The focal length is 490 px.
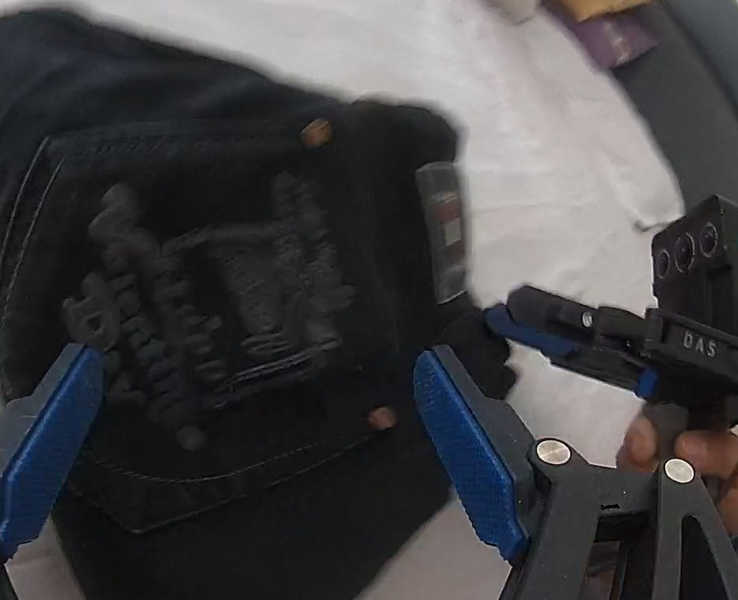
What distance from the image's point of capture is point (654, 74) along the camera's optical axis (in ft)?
3.85

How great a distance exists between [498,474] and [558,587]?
27mm

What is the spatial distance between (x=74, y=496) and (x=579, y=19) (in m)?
1.37

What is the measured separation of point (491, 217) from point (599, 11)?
1.02 m

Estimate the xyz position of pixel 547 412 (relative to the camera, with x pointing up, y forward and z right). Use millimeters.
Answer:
(-101, 401, 159)

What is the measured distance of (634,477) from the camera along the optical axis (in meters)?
0.08

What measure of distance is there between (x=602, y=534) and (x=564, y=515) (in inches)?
0.58

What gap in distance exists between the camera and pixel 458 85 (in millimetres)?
518

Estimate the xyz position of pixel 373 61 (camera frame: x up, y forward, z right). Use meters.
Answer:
(0.212, 0.402, 0.011)

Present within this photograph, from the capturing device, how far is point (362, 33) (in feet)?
1.36

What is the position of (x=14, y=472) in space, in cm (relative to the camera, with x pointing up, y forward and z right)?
(-3.1, 5.9, -5.4)

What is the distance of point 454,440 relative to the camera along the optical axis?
99 millimetres

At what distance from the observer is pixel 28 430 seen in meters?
0.07

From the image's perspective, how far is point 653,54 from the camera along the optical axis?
3.805 ft

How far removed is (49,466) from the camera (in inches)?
2.84

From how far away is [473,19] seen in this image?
0.74 meters

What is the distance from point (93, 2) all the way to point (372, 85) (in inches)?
9.31
